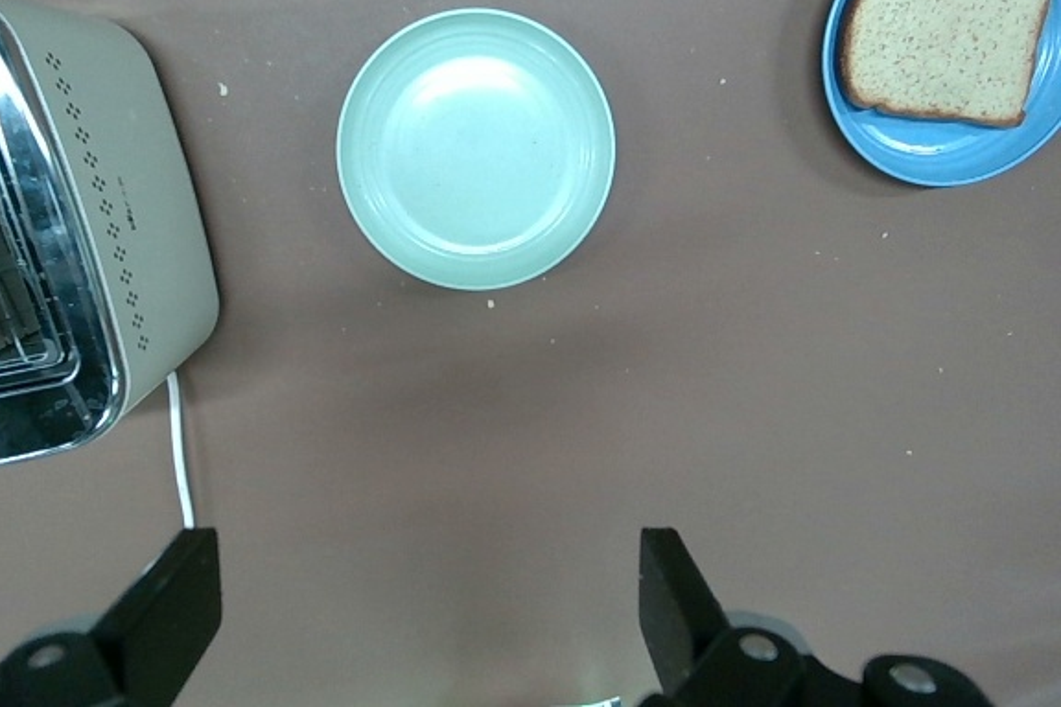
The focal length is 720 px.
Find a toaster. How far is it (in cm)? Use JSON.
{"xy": [35, 162], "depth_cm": 34.7}
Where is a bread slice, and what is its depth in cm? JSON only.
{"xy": [940, 35], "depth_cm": 49.9}
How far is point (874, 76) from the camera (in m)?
0.504
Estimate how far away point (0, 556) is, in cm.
59.6
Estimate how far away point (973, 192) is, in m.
0.548
